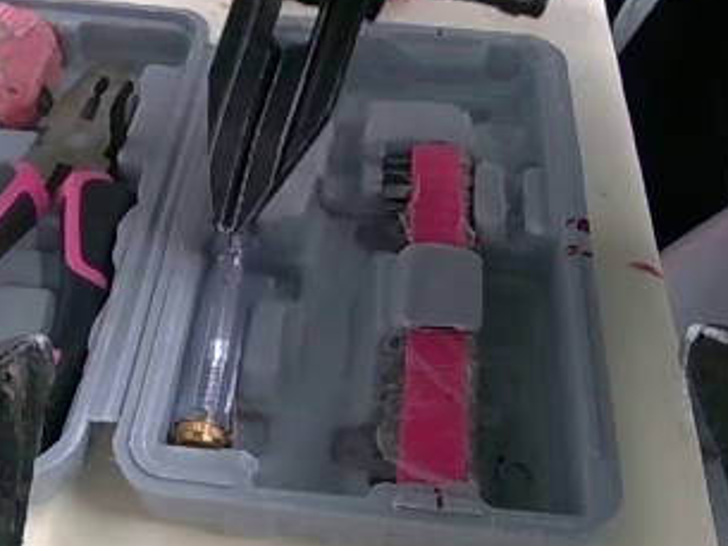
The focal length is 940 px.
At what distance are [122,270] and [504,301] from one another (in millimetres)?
105

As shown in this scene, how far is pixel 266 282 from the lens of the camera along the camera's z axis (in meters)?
0.262

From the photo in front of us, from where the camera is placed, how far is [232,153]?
0.821 feet

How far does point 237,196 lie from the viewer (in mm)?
255

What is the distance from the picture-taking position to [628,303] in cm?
28.9

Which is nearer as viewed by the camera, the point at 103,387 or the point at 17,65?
the point at 103,387

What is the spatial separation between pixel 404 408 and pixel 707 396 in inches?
5.15

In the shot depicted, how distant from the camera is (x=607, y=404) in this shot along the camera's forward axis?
233mm

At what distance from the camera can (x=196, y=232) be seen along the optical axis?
26.1cm

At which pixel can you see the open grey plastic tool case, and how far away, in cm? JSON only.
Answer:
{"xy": [533, 320], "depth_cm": 26.1}

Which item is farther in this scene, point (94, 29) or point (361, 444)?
point (94, 29)

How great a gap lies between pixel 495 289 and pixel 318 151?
70 millimetres

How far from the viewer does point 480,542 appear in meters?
0.218

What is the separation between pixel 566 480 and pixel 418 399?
1.56 inches

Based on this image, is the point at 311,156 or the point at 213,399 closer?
the point at 213,399

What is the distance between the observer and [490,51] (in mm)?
323

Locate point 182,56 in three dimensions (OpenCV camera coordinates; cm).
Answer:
(-6.3, -7.6, 32.6)

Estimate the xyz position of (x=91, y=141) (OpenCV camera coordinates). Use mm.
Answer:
(-82, -40, 278)
